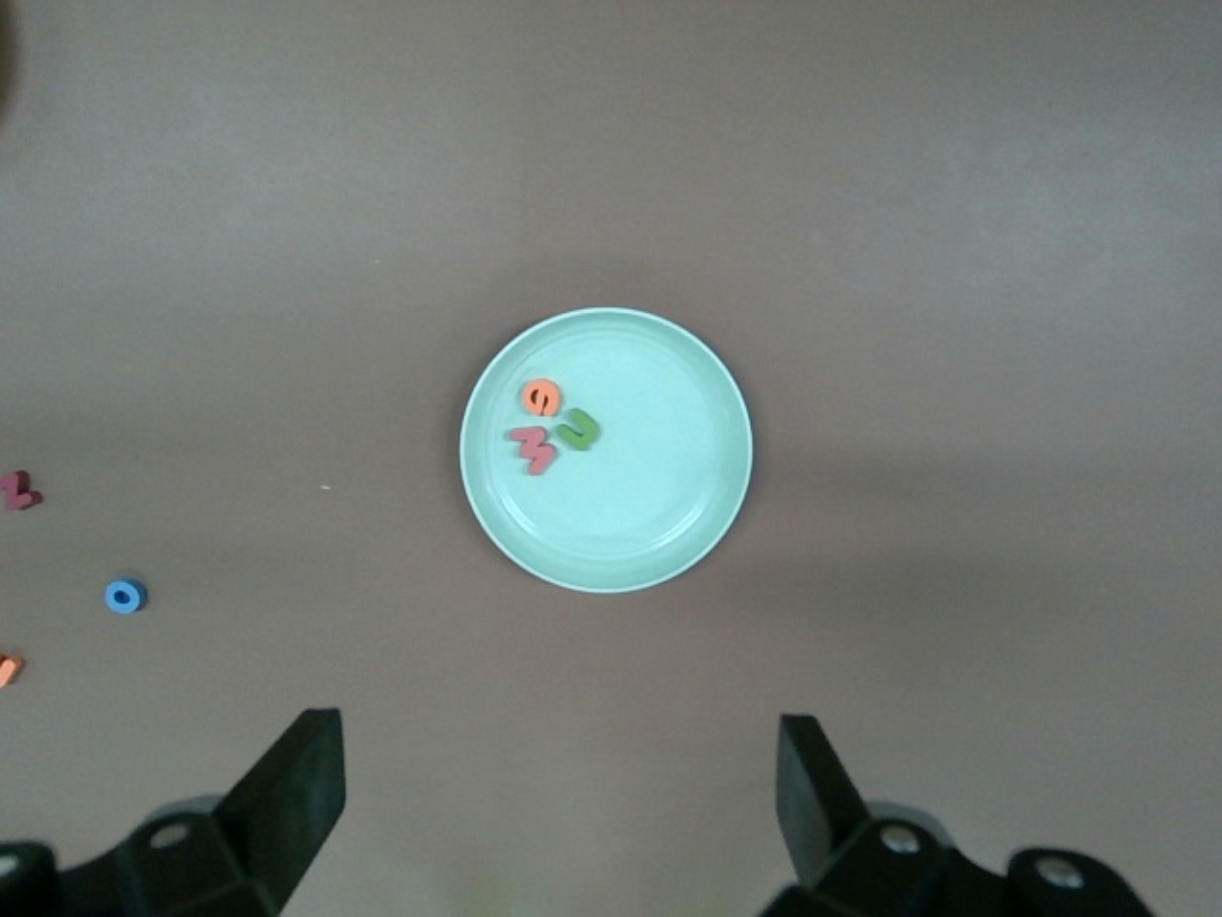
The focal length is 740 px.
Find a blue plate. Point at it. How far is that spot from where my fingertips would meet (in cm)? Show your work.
Where the fingertips would meet: at (567, 730), depth: about 16.4 cm
Blue plate: at (625, 511), depth: about 53.4 cm
Ahead = object depth - fingertip depth = 53.4 - 16.4 = 37.0 cm
Right of the fingertips: about 1.8 cm
Down from the fingertips: about -2.4 cm
Straight-line distance = sqrt(ahead^2 + right^2 + down^2) = sqrt(37.0^2 + 1.8^2 + (-2.4)^2) = 37.1 cm
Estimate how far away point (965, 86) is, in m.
0.48
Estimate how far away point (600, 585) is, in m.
0.53
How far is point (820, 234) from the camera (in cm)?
49.9
